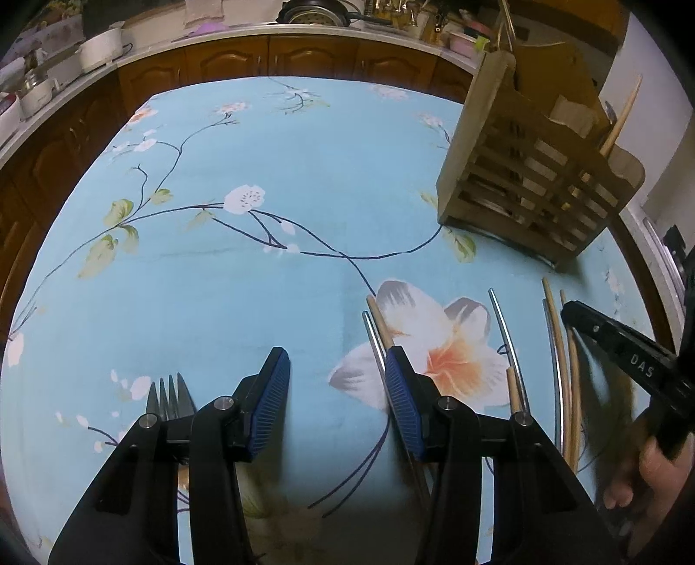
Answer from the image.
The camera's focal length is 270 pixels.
Question: is the camera less than 300 mm away from the wooden chopstick seen at (378,322)
Answer: Yes

Question: Let me know the depth of the round table seen at (217,270). Use millimetres. Number only.
Answer: 145

Question: Depth order question: does the fork seen at (173,397) come after the point at (394,215) going away from the camera?
Answer: No

Question: Which is at a greater distance from the camera, the point at (268,227) or the point at (286,506)?
Answer: point at (268,227)

Question: Okay, the point at (153,193) versus the point at (295,285): which one's closer to the camera?
Answer: point at (295,285)

Question: How far back from the lens is the point at (159,224)? Use millimetres. Number only.
Answer: 158

Question: In the actual world, the point at (159,224) is how far from the fork seen at (173,397)? Use millimetres. Number only.
Answer: 119

